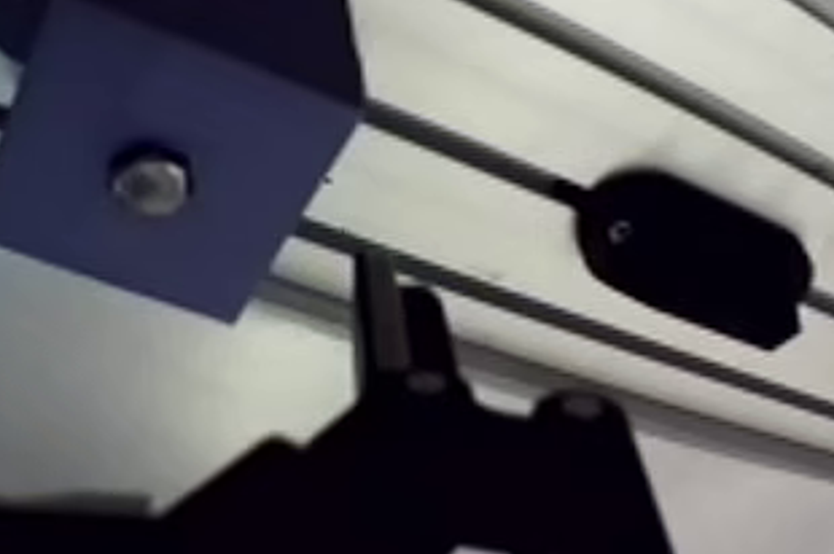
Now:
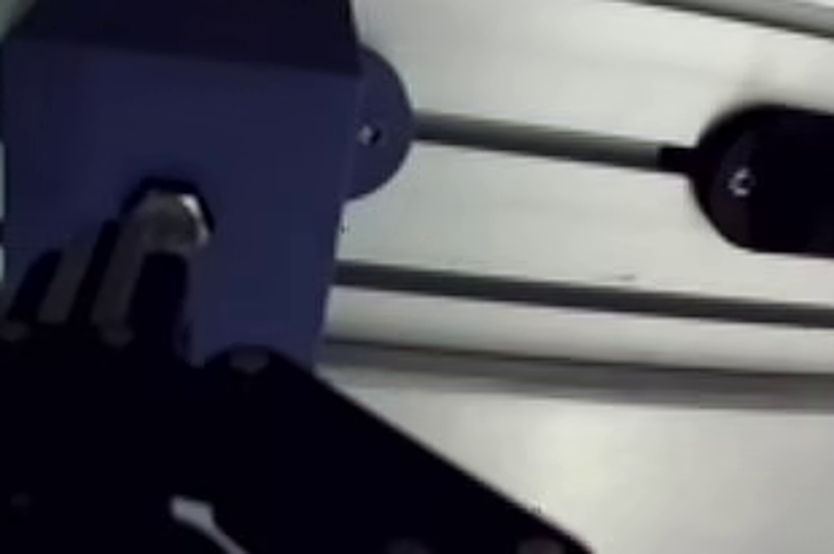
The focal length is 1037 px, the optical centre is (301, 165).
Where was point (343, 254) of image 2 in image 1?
hidden
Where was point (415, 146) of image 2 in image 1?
[359, 128]
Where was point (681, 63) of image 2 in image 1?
[604, 119]
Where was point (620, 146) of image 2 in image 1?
[525, 169]
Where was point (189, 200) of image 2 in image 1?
[177, 169]
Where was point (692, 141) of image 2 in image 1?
[588, 183]
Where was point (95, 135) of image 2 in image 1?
[111, 92]
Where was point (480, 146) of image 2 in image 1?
[408, 136]
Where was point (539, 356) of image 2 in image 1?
hidden
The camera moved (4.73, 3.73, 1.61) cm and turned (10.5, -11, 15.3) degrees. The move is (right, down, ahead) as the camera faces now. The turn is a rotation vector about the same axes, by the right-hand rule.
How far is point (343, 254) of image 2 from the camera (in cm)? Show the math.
Same point in image 1: hidden, so can't triangulate
Estimated depth ≈ 30.6 cm
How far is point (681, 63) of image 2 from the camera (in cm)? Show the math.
Same point in image 1: (604, 119)
Lens distortion: too large to triangulate
Estimated depth ≈ 28.1 cm
